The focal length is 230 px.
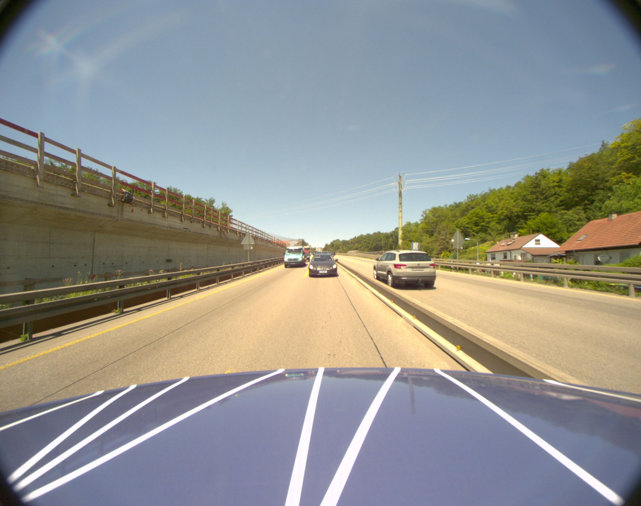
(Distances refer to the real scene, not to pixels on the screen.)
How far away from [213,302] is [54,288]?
20.4ft

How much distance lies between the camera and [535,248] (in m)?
41.9

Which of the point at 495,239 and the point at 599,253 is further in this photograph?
the point at 495,239

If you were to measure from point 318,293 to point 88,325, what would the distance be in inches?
273

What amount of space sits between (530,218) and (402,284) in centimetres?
7660

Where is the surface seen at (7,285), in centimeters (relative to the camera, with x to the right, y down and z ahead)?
(-1013, 98, 724)

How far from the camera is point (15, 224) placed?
7249 mm

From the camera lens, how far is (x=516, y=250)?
143 feet

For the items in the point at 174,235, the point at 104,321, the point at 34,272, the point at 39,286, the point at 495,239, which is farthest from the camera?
the point at 495,239

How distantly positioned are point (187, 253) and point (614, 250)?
45.5 m

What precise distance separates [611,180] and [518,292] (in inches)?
2803

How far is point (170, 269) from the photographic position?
15131 millimetres

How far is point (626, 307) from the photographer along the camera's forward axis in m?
6.31

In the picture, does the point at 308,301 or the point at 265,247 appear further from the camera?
the point at 265,247

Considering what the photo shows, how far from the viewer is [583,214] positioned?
47.9 metres

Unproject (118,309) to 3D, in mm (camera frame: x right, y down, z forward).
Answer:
(-6517, 1714, 7203)

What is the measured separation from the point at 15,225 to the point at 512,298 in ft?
54.5

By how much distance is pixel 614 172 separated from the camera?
164ft

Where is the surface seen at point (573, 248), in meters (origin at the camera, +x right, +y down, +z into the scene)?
(34.61, -0.94, 30.94)

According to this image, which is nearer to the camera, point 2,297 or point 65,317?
point 65,317

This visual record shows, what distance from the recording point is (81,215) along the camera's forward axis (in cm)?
852

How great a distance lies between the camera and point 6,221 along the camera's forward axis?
6959mm

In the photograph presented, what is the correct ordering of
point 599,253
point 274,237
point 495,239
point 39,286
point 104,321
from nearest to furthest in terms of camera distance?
point 104,321 → point 39,286 → point 599,253 → point 274,237 → point 495,239
